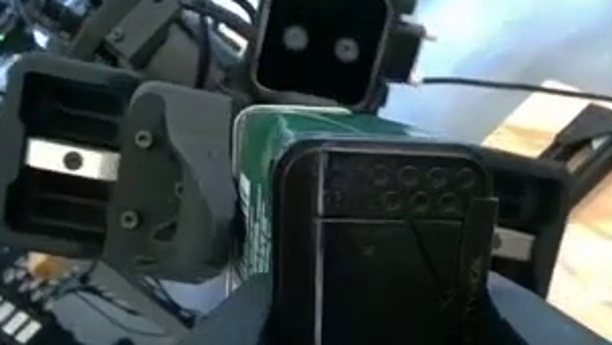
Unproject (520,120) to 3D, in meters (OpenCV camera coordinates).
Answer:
(0.268, -0.066, 0.820)

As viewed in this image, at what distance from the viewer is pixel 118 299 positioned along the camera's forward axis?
1816 millimetres

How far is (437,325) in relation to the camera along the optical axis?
0.09m

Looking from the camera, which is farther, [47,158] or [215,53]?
[215,53]

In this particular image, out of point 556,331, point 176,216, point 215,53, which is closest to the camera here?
point 556,331

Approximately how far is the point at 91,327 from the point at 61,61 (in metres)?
1.74

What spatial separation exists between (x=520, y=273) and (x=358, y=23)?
0.345ft

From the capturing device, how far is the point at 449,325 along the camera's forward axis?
9.4cm

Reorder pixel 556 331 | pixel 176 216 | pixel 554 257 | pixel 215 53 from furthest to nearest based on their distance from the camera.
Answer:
pixel 215 53, pixel 554 257, pixel 176 216, pixel 556 331

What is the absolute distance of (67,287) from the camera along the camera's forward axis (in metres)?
1.80

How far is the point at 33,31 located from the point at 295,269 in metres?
1.67

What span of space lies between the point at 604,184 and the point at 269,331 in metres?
0.68

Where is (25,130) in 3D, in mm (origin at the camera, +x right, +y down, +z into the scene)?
(-87, -13, 207)

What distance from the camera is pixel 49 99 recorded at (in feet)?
0.70

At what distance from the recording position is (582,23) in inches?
91.93

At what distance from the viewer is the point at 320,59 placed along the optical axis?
9.32 inches

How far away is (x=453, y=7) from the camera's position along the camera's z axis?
303.0cm

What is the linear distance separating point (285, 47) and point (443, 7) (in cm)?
301.6

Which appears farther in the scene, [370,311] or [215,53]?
[215,53]

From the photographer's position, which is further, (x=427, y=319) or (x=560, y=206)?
(x=560, y=206)

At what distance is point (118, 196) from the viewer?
199 millimetres

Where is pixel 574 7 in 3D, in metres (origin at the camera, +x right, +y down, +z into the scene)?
(1.000, -0.615, 2.439)

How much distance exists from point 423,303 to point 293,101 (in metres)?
0.15
